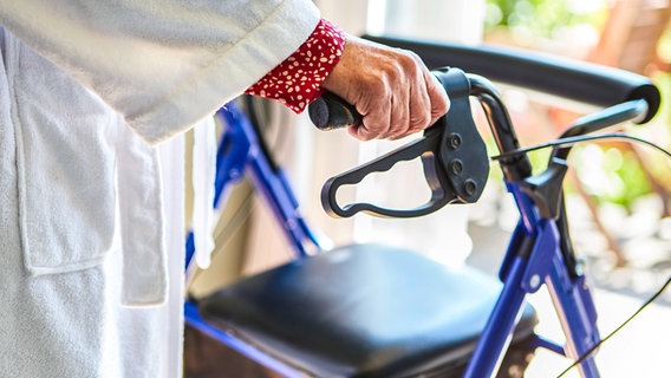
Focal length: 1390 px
(1) Give your best guess for how wide the black handle grip at x=333, y=112 is. Give it in m. Reply in plain English.
Solution: It measures about 0.03 meters.
(2) Judging from the image, how far is the red patterned cuff at x=304, y=70 from the black handle grip at x=333, y=112? Give it in m. Reply in plain English.
Solution: Close to 0.05 meters.
(3) Estimate the camera's range to the black handle grip at x=333, y=112. Give it in m. Reply in plain English.
Solution: About 1.20 meters.
(4) Estimate depth: the black brake lever at x=437, y=156. Give it in m. Reply in plain English.
Solution: Approximately 1.28 meters.
